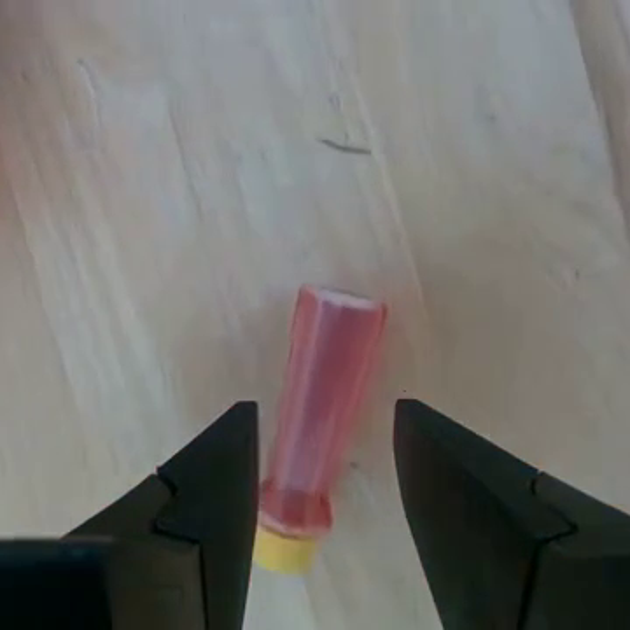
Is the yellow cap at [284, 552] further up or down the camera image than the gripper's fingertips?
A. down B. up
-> A
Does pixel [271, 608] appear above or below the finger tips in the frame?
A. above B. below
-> B
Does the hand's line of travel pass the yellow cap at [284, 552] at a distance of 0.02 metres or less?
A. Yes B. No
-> B
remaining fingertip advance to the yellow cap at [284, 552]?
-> 0.6 centimetres
